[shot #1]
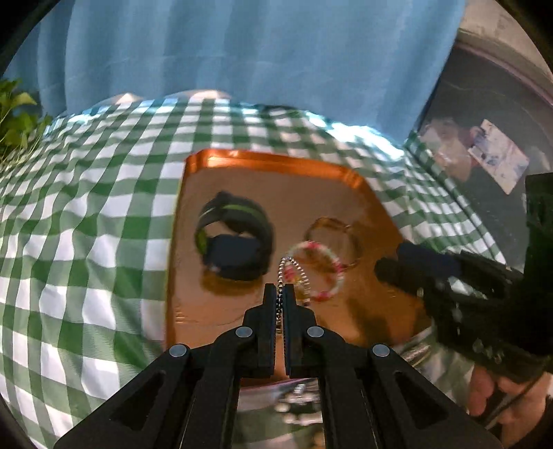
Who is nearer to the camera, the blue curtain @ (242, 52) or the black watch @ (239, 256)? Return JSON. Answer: {"value": "black watch"}
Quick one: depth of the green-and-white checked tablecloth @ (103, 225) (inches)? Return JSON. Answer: {"value_in": 6.0}
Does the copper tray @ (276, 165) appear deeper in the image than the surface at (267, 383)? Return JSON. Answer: {"value": true}
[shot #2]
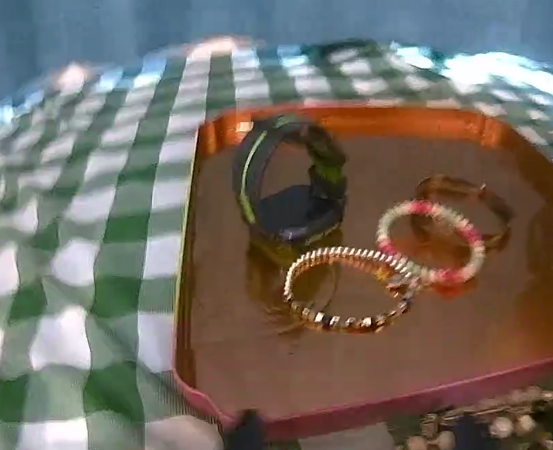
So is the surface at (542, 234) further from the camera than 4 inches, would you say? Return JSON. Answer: {"value": true}
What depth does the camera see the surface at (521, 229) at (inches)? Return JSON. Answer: {"value_in": 8.7}
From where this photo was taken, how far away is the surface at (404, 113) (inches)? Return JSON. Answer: {"value_in": 13.0}
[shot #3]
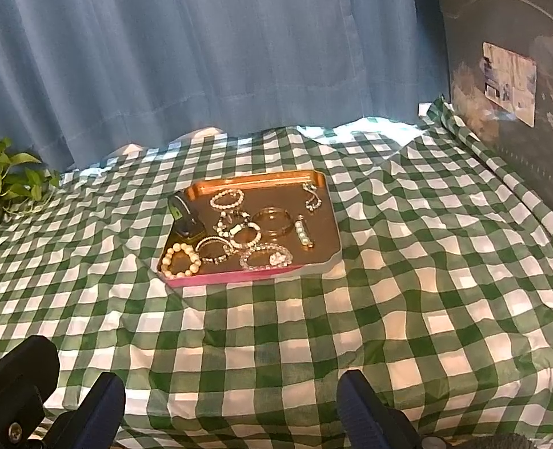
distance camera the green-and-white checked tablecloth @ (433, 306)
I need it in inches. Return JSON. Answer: {"value_in": 14.7}
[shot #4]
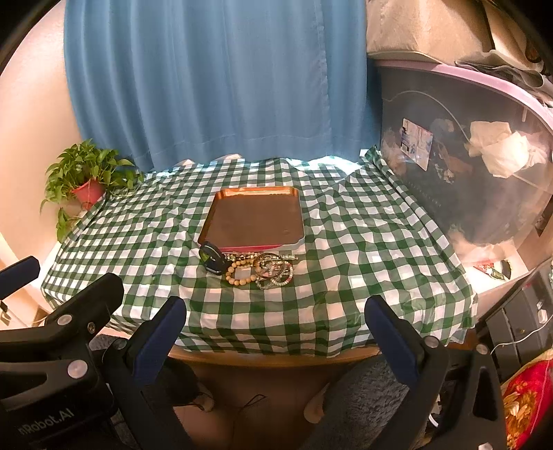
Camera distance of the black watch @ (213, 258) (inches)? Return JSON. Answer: {"value_in": 16.0}
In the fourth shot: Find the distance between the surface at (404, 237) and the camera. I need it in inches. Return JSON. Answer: {"value_in": 18.0}
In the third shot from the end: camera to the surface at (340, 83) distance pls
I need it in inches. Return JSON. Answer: {"value_in": 16.4}
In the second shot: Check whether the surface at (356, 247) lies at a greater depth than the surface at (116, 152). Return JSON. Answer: {"value": false}
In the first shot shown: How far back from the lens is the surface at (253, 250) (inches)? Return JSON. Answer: {"value_in": 5.9}
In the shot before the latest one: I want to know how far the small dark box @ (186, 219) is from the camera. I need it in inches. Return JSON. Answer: {"value_in": 20.2}
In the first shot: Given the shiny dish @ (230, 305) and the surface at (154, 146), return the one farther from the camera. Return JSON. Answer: {"value": "surface at (154, 146)"}
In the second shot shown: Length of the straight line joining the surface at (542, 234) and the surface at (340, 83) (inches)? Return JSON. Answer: {"value_in": 10.5}
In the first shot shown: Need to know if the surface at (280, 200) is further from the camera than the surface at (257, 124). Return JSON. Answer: {"value": false}
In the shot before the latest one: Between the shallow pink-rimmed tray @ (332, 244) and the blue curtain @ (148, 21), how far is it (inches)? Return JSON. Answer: {"value_in": 24.2}
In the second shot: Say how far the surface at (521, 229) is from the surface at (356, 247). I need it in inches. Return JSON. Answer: {"value_in": 4.2}
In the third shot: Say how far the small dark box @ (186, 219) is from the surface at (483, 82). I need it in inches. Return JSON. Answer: {"value_in": 23.7}
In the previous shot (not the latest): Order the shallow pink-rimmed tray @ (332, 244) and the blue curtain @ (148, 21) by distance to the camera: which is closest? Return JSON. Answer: {"value": "shallow pink-rimmed tray"}
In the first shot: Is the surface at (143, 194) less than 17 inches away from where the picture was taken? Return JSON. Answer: {"value": true}
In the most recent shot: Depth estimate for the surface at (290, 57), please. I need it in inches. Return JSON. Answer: {"value_in": 19.5}
